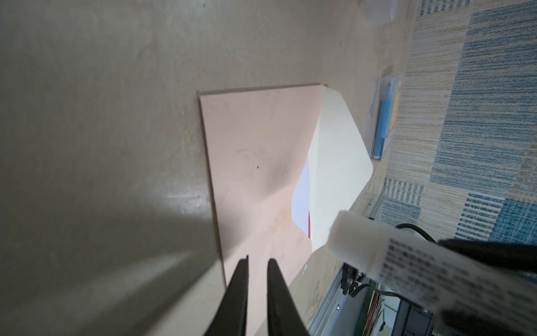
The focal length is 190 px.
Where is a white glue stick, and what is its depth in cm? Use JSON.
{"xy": [442, 280], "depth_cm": 7.0}
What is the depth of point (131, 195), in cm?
6.4
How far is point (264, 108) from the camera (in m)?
0.104
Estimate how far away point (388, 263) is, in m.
0.078
